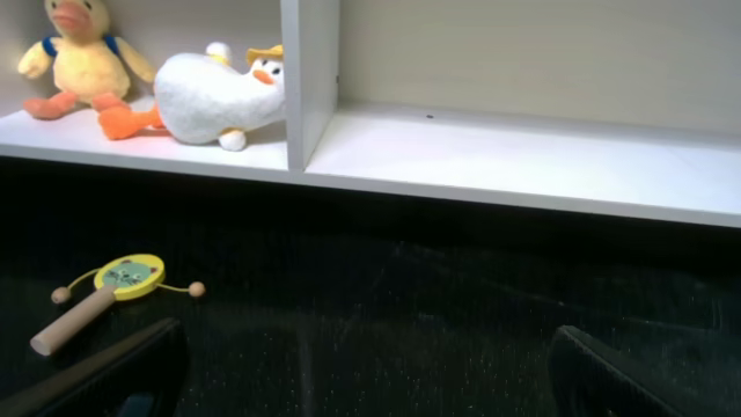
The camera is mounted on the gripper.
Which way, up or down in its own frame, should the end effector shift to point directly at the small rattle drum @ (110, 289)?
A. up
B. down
B.
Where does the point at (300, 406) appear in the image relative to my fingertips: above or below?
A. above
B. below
B.
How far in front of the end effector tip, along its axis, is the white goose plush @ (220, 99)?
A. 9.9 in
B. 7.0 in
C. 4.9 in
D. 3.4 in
A.
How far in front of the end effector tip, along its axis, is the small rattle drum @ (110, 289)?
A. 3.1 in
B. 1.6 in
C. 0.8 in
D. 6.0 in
D.
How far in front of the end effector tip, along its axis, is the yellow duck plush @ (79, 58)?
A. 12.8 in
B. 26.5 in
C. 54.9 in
A.
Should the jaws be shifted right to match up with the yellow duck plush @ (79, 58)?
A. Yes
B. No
B.
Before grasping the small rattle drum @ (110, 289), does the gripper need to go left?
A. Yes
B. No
A.
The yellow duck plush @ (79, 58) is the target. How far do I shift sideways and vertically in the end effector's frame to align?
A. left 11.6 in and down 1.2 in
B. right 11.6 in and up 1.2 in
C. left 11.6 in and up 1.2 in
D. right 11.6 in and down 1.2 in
C.
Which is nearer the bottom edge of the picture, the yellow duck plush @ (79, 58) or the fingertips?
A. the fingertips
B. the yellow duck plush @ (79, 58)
A.
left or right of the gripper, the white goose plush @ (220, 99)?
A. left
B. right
A.
